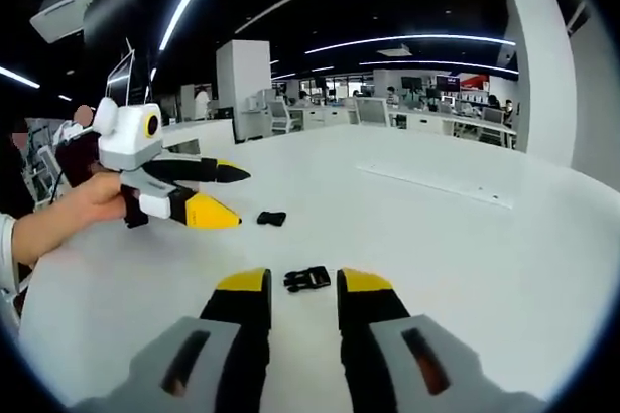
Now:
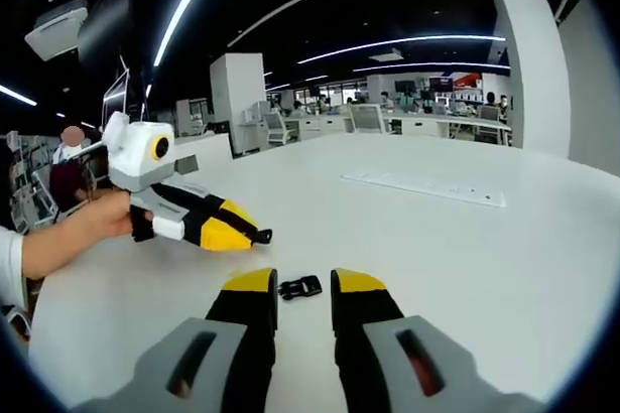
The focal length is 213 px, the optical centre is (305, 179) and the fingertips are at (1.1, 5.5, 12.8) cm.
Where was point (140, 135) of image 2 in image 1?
[133, 114]
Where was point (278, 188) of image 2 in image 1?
[284, 175]
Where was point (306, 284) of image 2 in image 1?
[314, 275]
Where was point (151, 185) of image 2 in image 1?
[143, 165]
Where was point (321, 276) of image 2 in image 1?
[328, 268]
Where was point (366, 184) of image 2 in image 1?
[372, 176]
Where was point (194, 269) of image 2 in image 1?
[190, 256]
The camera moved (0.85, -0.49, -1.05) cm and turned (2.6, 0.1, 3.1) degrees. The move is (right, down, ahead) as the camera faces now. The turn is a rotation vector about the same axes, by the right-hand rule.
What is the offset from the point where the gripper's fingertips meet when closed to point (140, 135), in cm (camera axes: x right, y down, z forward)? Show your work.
Match in image 1: (133, 114)
Lens distortion: too large to triangulate
Depth by eye ~ 16.0 cm
Right of the camera ~ -16.3 cm
Down from the camera ~ -4.3 cm
From the fingertips = (right, down, depth) - fingertips = (-16.3, -4.3, 16.0) - (1.1, 5.5, 12.8) = (-17.4, -9.8, 3.2) cm
If I closed now, would that point be between the fingertips? no
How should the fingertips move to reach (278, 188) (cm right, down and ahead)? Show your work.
Match in image 1: (284, 175)
Lens distortion: small
Without the rotation = (284, 175) rotated by (-2.6, -0.1, -3.1) degrees = (284, 186)
Disparity in x = 284 - 278 = 6 px, too small to triangulate
Depth by eye ~ 38.4 cm
Right of the camera = (x - centre x) * depth / focal length = (278 - 305) * 38.4 / 213 = -4.9 cm
Down from the camera = (y - centre y) * depth / focal length = (188 - 179) * 38.4 / 213 = 1.6 cm
From the fingertips = (right, down, depth) - fingertips = (-4.9, 1.6, 38.4) - (1.1, 5.5, 12.8) = (-6.0, -3.9, 25.6) cm
If I closed now, would that point be between the fingertips? no
